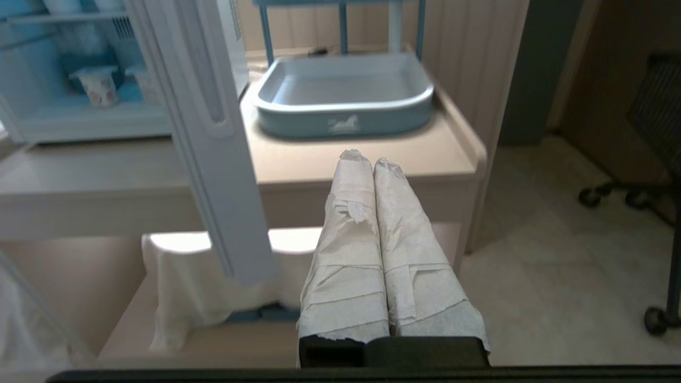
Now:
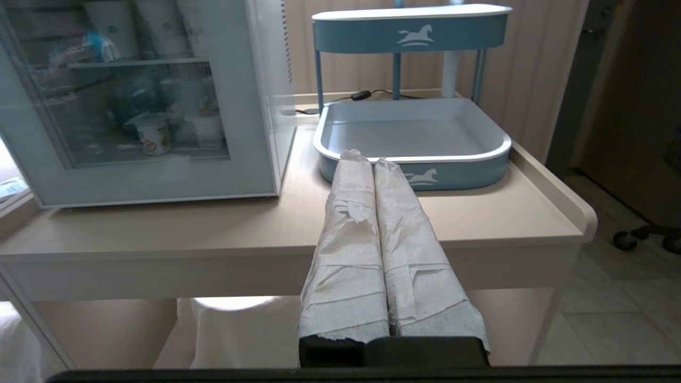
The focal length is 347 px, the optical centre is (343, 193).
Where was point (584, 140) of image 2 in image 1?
[563, 101]
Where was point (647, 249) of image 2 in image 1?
[610, 205]
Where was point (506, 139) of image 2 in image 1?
[429, 88]
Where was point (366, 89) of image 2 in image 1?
[322, 45]
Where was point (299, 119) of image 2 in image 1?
[251, 77]
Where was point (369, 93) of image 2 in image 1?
[325, 50]
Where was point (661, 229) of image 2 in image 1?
[624, 186]
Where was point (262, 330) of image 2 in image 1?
[218, 269]
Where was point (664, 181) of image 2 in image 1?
[632, 139]
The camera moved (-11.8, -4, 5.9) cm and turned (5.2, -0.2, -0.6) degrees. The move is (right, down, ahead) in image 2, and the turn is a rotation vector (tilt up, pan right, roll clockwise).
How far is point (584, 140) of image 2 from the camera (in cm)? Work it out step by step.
In image 1: (563, 101)
Lens distortion: small
Without the rotation = (563, 101) rotated by (-5.2, 0.2, 0.6) degrees = (561, 136)
Parallax in x = 561 − 584 = -23 px
Pixels from centre = 561 − 343 = 218 px
Depth = (focal length × move right − pixels from centre × move ahead) / parallax = (347 × (-11.8) − 218 × 5.9) / (-23) = (-4094.6 − 1286.2) / (-23) = -5380.8 / (-23) = 233.9 cm
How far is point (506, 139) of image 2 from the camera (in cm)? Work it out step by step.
In image 1: (429, 88)
Lens distortion: small
Without the rotation = (429, 88) rotated by (-5.2, 0.2, 0.6) degrees = (429, 122)
Parallax in x = 429 − 506 = -77 px
Pixels from centre = 429 − 343 = 86 px
Depth = (focal length × move right − pixels from centre × move ahead) / parallax = (347 × (-11.8) − 86 × 5.9) / (-77) = (-4094.6 − 507.4) / (-77) = -4602 / (-77) = 59.8 cm
